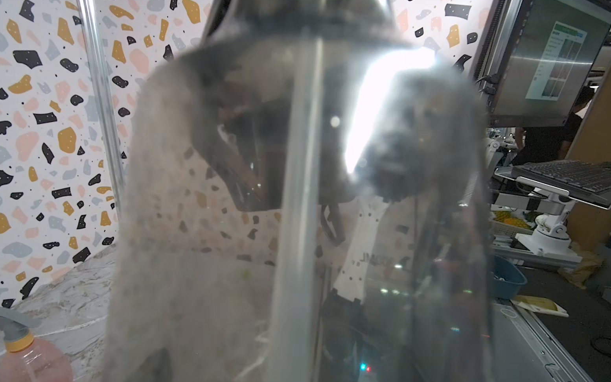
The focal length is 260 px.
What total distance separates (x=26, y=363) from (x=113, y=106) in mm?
713

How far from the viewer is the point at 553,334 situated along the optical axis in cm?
72.4

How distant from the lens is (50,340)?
1.612 ft

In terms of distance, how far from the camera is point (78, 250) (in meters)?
0.750

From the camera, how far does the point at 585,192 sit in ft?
1.594

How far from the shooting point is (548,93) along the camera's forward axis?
626 millimetres

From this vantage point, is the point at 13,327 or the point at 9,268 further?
the point at 9,268

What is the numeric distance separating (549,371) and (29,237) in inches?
50.69

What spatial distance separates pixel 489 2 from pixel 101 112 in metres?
1.078

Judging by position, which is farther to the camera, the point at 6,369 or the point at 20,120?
the point at 20,120

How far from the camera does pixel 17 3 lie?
0.583m

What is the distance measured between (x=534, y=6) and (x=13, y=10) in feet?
3.481

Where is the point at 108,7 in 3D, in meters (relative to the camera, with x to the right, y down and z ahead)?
(-0.554, -0.479, 0.742)

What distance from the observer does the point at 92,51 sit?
749 millimetres

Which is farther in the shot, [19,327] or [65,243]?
[65,243]

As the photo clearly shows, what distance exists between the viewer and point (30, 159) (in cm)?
61.3

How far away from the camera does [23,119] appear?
0.597 metres

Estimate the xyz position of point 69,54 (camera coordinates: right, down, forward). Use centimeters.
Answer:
(-64.0, -34.5, 70.0)

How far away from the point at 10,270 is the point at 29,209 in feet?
0.466

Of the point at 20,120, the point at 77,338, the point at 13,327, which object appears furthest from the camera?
the point at 20,120

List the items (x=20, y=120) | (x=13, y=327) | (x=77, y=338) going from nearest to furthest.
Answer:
(x=13, y=327) < (x=77, y=338) < (x=20, y=120)

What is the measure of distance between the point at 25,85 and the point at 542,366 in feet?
4.466

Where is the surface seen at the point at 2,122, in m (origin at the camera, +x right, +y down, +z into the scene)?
(-0.682, -0.144, 0.558)
